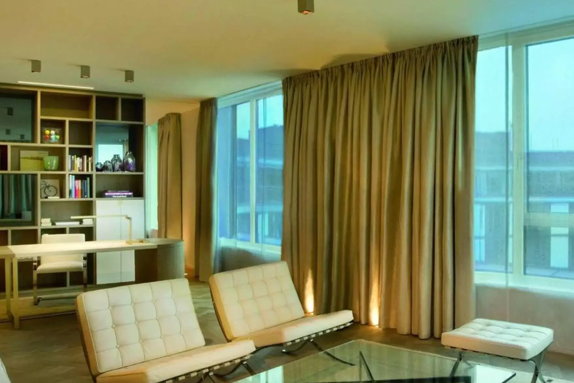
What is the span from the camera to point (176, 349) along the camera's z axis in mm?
3276

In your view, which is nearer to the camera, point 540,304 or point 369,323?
point 540,304

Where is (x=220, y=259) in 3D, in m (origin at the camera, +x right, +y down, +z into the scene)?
(-0.94, 0.99, 7.85)

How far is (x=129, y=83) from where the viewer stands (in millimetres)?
6859

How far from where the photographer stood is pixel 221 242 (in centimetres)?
793

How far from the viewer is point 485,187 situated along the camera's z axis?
14.7ft

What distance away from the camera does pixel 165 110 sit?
349 inches

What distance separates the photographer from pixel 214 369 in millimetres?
3049

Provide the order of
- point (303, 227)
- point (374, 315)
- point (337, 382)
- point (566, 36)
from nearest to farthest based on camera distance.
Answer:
point (337, 382) < point (566, 36) < point (374, 315) < point (303, 227)

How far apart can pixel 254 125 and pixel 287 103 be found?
1139mm

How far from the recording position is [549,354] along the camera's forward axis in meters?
4.01

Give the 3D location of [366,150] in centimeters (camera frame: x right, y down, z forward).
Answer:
(77, -39, 523)

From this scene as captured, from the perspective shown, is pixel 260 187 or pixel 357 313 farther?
pixel 260 187

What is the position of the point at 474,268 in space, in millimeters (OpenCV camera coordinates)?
(1583, 649, 4420)

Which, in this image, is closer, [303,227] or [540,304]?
[540,304]

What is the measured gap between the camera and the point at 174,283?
3565 millimetres

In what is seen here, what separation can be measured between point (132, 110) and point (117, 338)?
5.36m

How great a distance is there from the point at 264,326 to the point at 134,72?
370cm

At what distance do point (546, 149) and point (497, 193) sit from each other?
0.51 meters

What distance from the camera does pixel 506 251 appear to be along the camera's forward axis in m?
4.30

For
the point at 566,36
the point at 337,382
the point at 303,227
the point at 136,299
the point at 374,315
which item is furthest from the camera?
the point at 303,227

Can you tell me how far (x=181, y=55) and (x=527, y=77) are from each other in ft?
10.4

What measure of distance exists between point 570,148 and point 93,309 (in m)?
3.53
